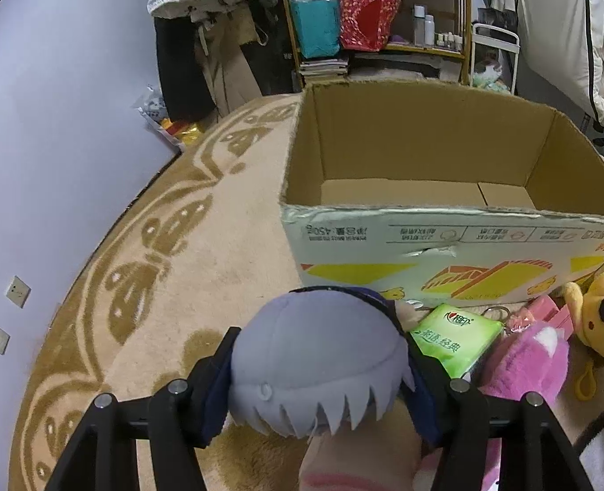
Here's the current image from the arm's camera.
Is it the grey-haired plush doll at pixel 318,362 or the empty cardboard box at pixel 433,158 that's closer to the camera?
The grey-haired plush doll
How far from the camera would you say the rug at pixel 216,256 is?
25.4 centimetres
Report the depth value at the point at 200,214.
30.2 centimetres
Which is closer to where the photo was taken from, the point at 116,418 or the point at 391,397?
The point at 116,418
